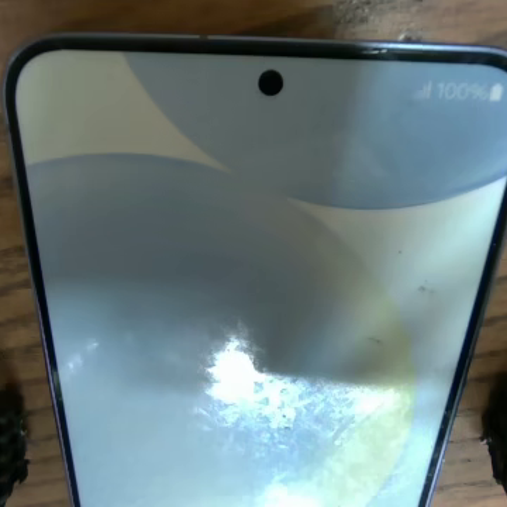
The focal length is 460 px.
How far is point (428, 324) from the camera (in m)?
0.078
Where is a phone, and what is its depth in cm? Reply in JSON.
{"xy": [268, 180], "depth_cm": 6.8}
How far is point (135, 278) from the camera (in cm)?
7.5
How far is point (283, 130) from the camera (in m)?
0.065
